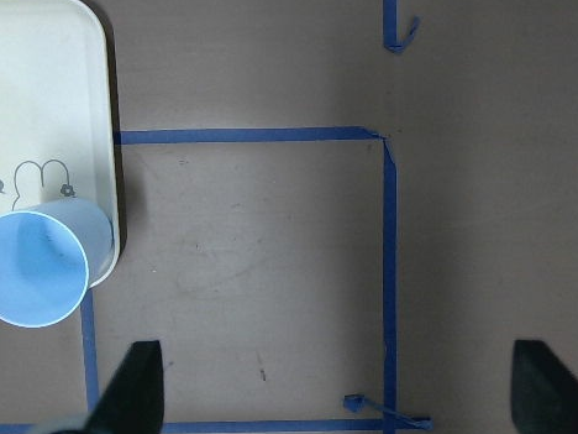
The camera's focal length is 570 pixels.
Sideways move to line up with the cup at (36,260), please. Measure in centimeters. Digits only. Use signs: + is right.
-20.9

Going 40 cm along the direction the fingers point: short of the cup at (36,260) still?
No.

